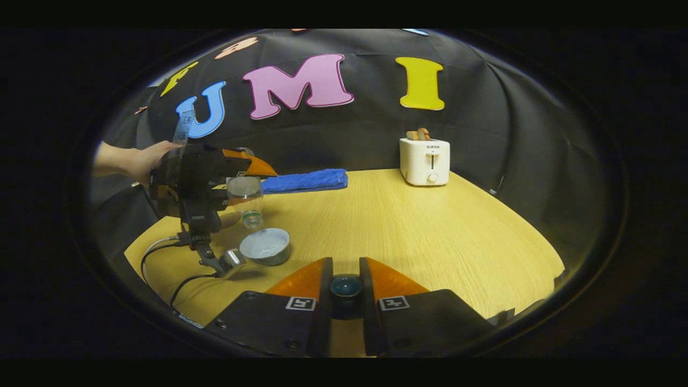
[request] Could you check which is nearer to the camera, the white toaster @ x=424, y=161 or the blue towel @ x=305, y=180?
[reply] the white toaster
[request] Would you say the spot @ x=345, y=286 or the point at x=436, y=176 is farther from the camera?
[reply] the point at x=436, y=176
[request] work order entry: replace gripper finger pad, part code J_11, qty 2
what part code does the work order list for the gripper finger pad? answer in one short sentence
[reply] the part code listed is J_11.
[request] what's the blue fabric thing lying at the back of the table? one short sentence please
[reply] it looks like a folded blue towel or cloth.
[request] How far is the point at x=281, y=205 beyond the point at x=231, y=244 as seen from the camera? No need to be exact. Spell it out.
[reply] one hundred fifty-four millimetres
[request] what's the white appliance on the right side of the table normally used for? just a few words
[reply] toasting bread
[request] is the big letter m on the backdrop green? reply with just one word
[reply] no
